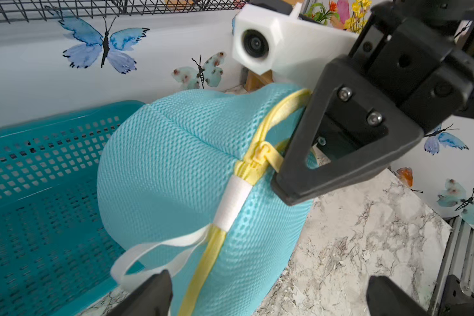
Q: Looking at this frame, how far are the fingertips from the laundry bag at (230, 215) in centimeters? Number only.
A: 3.3
Q: Hey, is the rigid teal plastic basket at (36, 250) within 20 cm of your fingertips right now? Reply YES or NO.
A: NO
